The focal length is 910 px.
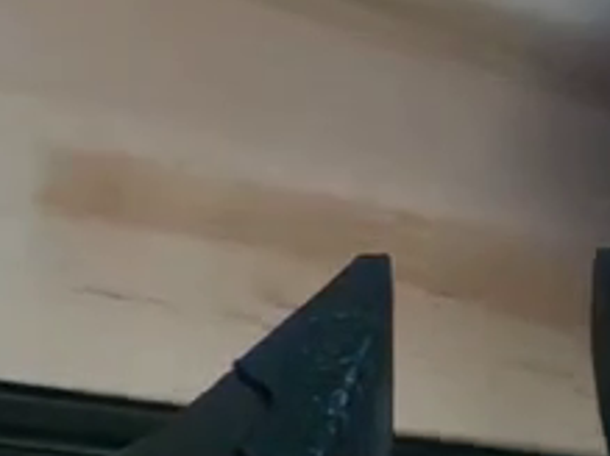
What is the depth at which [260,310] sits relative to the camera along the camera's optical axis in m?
0.188

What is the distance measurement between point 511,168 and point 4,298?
0.334 feet

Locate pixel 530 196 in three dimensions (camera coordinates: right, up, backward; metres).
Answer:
(0.047, 0.007, -0.182)

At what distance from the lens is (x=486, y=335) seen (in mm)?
196

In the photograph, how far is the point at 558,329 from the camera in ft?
0.648

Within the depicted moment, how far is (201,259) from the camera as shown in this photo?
182 millimetres

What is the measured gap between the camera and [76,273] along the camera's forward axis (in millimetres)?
181

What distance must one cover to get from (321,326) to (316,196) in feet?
0.313

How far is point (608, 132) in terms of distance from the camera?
0.580 feet

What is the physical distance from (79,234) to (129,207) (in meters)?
0.011

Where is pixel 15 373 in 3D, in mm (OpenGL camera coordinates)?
(-56, -28, -190)

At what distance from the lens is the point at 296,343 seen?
0.081 m

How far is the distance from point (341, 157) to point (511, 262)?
44 mm

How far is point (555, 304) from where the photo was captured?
0.638 feet

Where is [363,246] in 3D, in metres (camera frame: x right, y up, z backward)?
(0.012, -0.003, -0.184)

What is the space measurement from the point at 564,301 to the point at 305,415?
13.9 centimetres

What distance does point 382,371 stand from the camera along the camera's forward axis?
8.2 centimetres

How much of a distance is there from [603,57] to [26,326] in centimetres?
12.4
